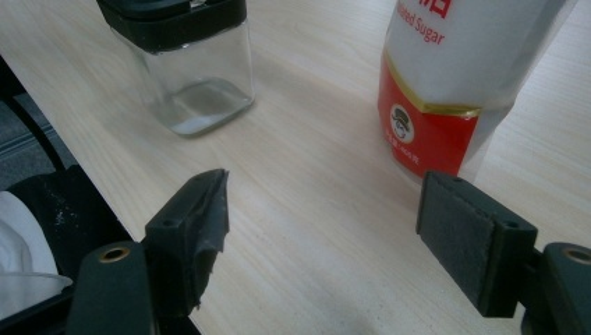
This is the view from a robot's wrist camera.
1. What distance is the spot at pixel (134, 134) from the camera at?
~9.0 inches
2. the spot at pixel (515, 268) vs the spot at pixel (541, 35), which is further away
The spot at pixel (541, 35)
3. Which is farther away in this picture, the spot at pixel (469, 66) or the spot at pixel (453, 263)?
The spot at pixel (469, 66)
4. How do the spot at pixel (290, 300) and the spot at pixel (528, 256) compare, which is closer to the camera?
The spot at pixel (528, 256)
